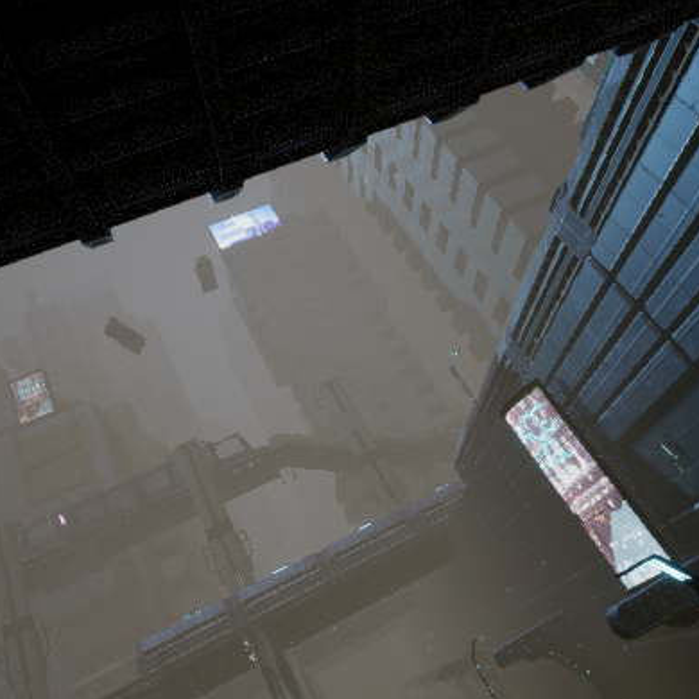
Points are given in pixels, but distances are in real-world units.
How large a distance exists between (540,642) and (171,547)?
4876 centimetres

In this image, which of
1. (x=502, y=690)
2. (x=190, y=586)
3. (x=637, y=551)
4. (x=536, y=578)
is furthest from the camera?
(x=190, y=586)

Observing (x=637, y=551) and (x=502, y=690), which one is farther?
(x=502, y=690)

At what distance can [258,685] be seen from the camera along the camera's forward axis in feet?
158

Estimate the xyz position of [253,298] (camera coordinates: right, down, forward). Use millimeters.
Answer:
(-12899, -6620, 76968)

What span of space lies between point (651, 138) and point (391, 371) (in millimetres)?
59555

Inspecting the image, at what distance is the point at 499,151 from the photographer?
46948mm

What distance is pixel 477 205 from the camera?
45770mm

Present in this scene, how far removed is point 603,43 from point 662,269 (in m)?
7.32

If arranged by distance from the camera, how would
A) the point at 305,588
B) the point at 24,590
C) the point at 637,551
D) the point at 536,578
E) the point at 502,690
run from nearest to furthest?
the point at 637,551
the point at 536,578
the point at 305,588
the point at 502,690
the point at 24,590

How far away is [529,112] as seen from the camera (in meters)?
48.0

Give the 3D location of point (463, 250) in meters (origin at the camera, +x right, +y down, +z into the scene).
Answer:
(9.82, -8.47, 50.71)

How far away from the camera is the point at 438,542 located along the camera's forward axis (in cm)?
3527

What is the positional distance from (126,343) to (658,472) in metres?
47.1

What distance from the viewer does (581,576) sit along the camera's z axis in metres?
21.3

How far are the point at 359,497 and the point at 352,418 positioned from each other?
13.8 meters

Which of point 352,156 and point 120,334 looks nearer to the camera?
point 120,334

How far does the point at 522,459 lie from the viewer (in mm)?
22071

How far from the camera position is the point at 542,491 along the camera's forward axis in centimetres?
2161

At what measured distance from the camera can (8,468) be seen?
2509 inches

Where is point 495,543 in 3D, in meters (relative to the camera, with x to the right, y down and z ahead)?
(7.30, 9.81, 28.40)

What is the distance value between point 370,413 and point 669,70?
5806 centimetres
